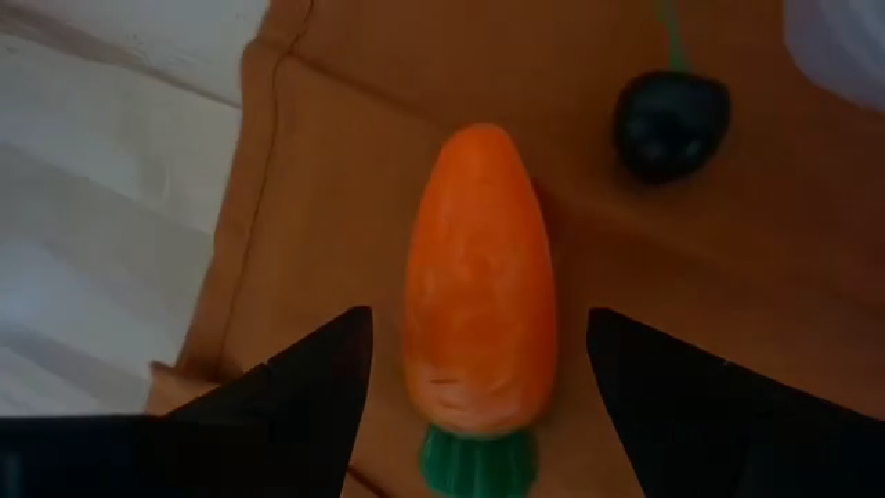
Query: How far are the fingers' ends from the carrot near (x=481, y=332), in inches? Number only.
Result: 0.5
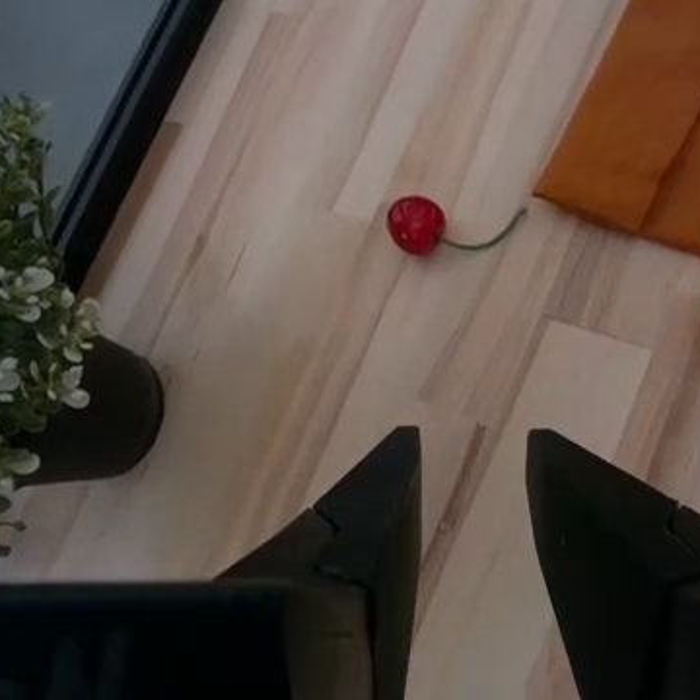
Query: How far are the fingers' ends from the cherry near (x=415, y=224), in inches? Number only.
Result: 7.1
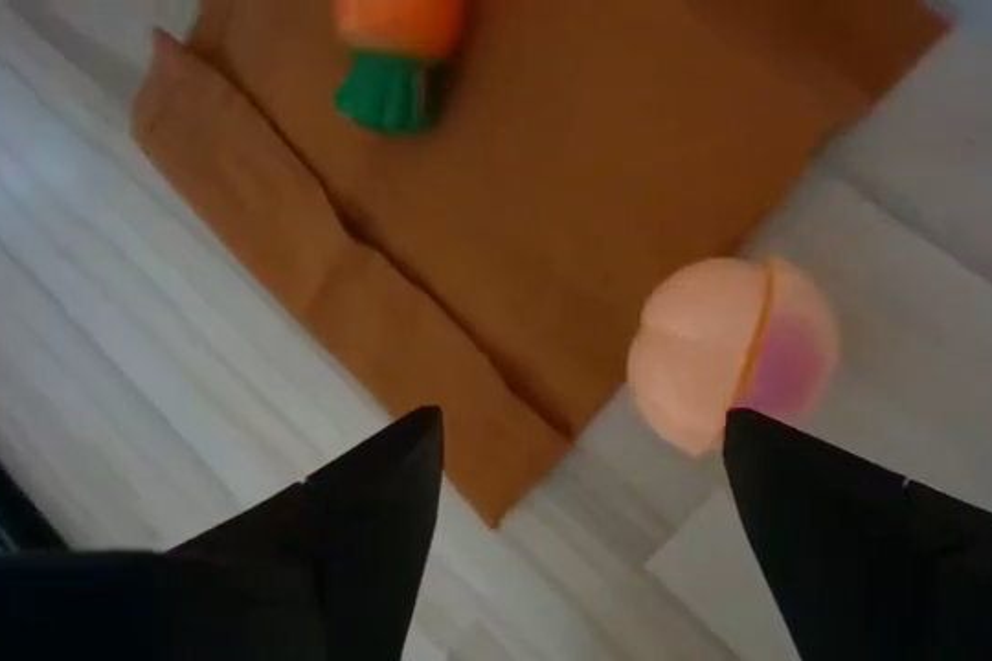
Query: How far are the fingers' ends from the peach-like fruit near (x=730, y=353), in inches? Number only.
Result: 1.8
